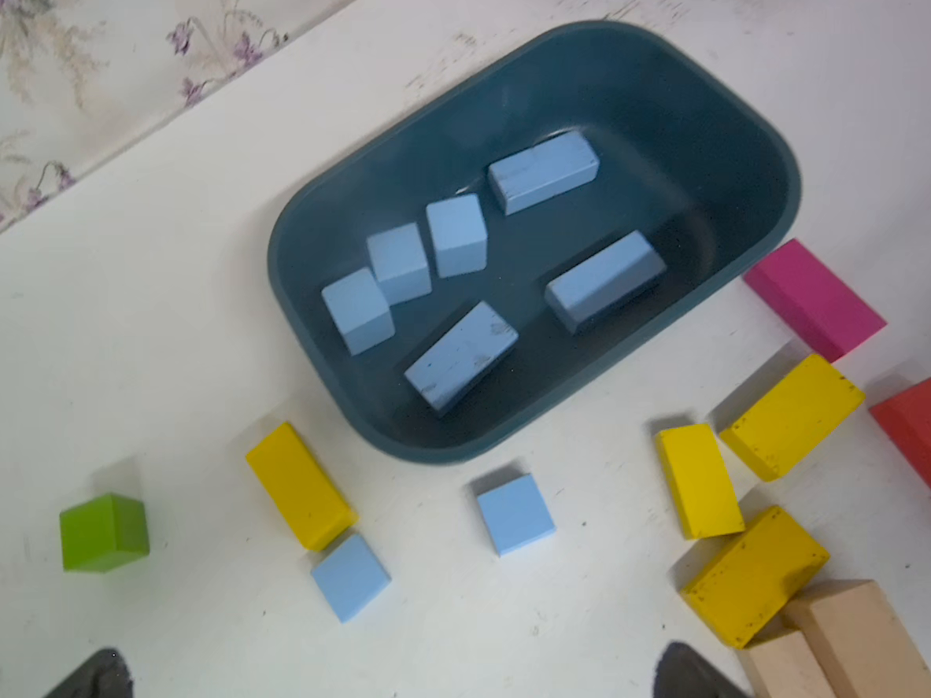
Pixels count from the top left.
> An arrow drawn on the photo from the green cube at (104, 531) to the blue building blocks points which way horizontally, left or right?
Right
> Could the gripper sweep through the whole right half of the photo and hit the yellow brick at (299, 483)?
No
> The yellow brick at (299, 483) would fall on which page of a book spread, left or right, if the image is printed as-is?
Left
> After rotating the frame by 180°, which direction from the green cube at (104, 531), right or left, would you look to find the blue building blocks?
Left
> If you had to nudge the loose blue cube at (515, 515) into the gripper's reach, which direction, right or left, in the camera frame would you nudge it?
Left
